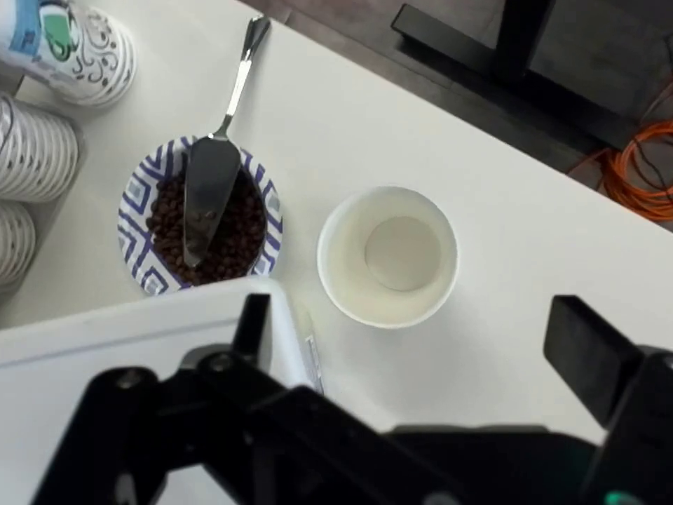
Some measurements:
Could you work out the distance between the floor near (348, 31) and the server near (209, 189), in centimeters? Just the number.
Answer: 100.5
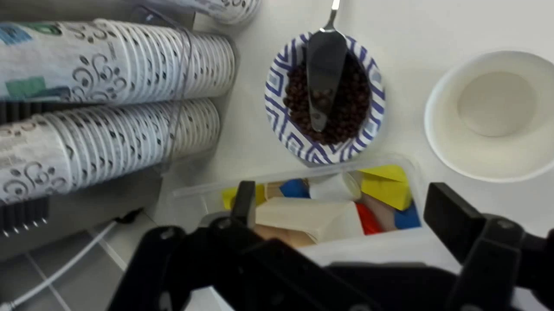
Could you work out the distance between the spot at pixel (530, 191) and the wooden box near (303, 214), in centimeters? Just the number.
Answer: 21.7
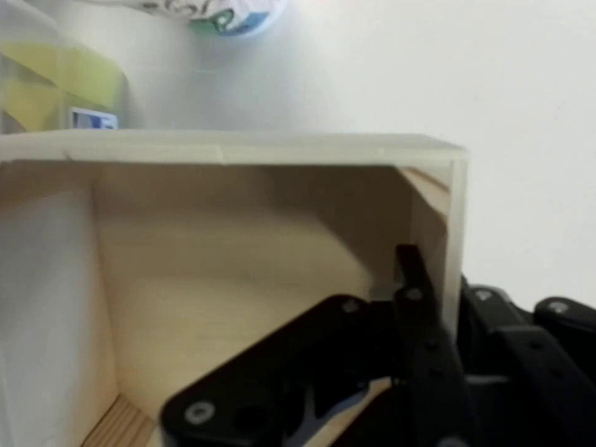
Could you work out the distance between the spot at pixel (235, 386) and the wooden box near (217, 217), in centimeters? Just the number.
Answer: 9.9
